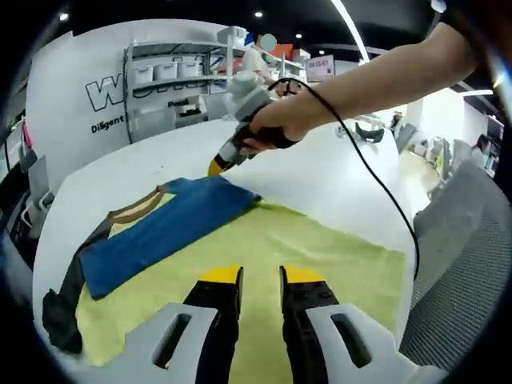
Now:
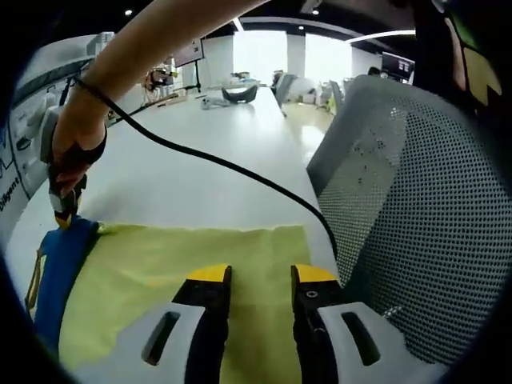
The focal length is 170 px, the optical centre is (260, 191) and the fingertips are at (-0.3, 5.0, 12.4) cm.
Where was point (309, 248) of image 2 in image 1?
[403, 272]
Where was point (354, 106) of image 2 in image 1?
[456, 184]
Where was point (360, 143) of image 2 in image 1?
[451, 216]
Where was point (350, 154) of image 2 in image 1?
[441, 223]
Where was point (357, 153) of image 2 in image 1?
[447, 222]
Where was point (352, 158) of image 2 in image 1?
[441, 227]
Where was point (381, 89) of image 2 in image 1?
[479, 180]
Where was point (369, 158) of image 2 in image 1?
[452, 230]
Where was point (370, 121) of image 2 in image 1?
[464, 202]
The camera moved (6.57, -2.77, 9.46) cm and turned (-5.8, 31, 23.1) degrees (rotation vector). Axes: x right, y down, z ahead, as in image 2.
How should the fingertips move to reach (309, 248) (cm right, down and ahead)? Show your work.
Match in image 1: (403, 272)
Lens distortion: significant, but it mostly cancels in the depth
Corrected for the turn = (403, 272) rotated by (5.8, -31, -23.1) degrees = (298, 205)
Parallax in y = 205 − 248 = -43 px
Pixels from centre = 205 − 191 = 14 px
Depth = (focal length × move down − pixels from centre × move ahead) / parallax = (170 × (-2.77) − 14 × 9.46) / (-43) = (-470.9 − 132.44) / (-43) = -603.34 / (-43) = 14.0 cm
Right of the camera ≈ 4.3 cm
Down from the camera ≈ 5.0 cm
From the fingertips = (right, down, depth) − fingertips = (4.3, 5.0, 14.0) − (-0.3, 5.0, 12.4) = (4.6, 0.0, 1.6) cm
If I closed now, would that point be between the fingertips? no
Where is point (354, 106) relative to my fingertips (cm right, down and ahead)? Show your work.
Match in image 1: (456, 184)
Lens distortion: too large to triangulate
Depth by eye ≈ 17.6 cm
Right of the camera ≈ 12.3 cm
Down from the camera ≈ -11.0 cm
From the fingertips = (right, down, depth) − fingertips = (12.3, -11.0, 17.6) − (-0.3, 5.0, 12.4) = (12.6, -16.0, 5.2) cm
If I closed now, would that point be between the fingertips? no
